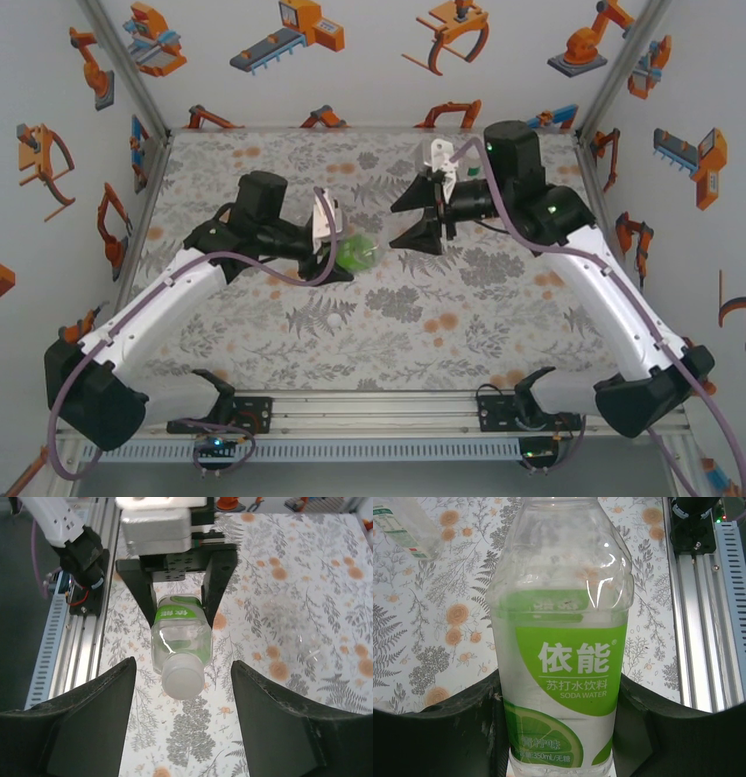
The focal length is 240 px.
I wonder if the white cap located at [183, 677] is further away from the camera than point [76, 700].
yep
how far is it the white cap located at [183, 677] to point [171, 631]
(in cm) No need to be exact. Don't use digits.
five centimetres
How big is the depth gap between point [31, 587] and point [171, 631] (cm)? No need to be exact. Don't use digits.
thirty-seven centimetres
